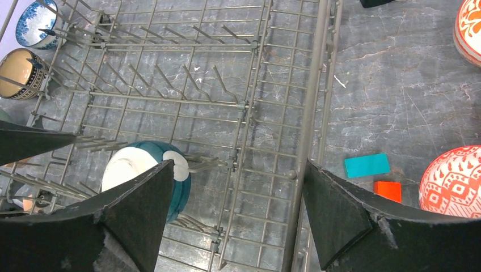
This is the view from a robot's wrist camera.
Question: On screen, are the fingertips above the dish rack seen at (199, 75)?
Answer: no

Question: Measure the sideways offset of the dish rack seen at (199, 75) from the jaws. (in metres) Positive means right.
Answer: -0.07

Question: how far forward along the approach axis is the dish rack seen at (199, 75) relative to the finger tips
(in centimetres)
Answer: 28

